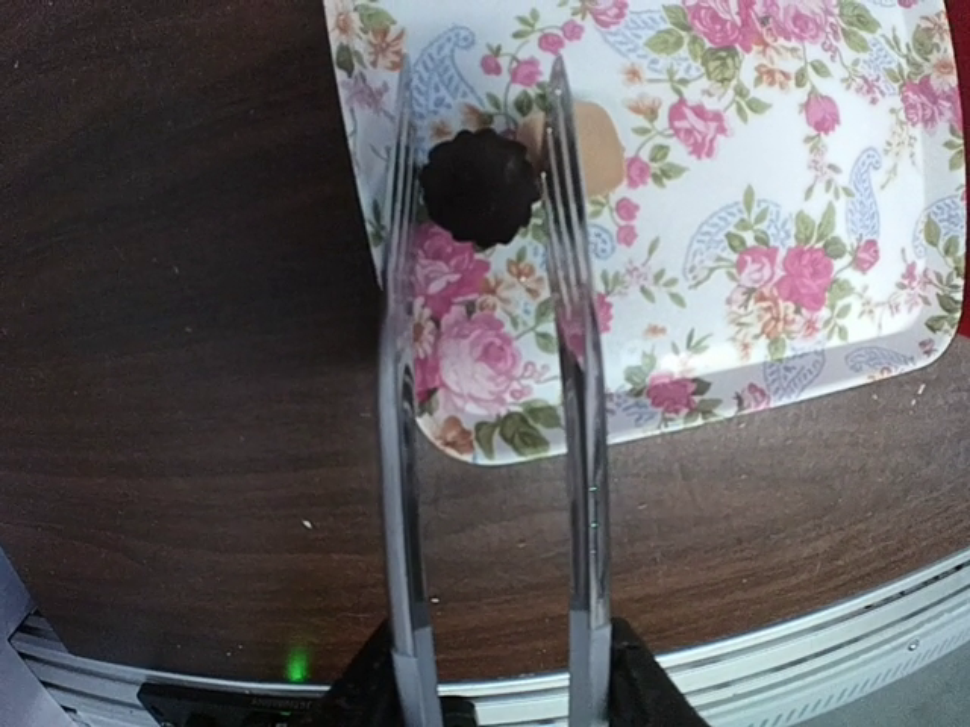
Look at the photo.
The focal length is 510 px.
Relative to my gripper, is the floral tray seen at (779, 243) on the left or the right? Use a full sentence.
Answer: To line up with the floral tray seen at (779, 243), the gripper must shift right.
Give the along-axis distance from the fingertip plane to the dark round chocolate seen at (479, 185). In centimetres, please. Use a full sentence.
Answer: The approach-axis offset between the TCP and the dark round chocolate seen at (479, 185) is 6.1cm.
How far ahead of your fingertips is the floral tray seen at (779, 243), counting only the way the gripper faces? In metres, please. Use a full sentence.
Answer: To be level with the floral tray seen at (779, 243), the gripper must still advance 0.090m.
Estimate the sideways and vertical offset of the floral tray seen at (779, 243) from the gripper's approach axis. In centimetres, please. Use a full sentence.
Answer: Aligning the claw with the floral tray seen at (779, 243) in the tool frame takes 9.1cm to the right and 6.7cm up.
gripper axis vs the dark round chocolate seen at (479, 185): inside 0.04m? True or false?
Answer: False.
